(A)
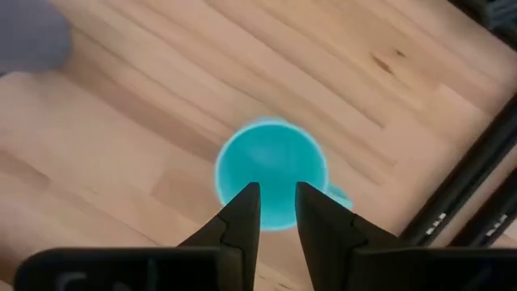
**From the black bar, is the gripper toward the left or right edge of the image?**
left

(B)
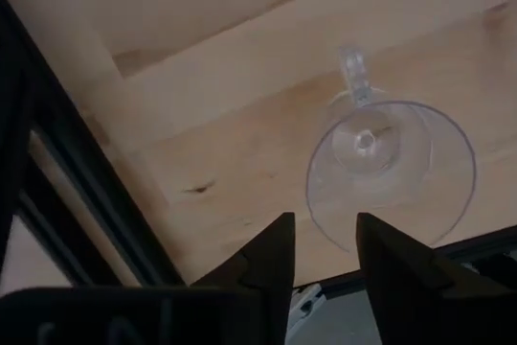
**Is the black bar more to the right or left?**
left

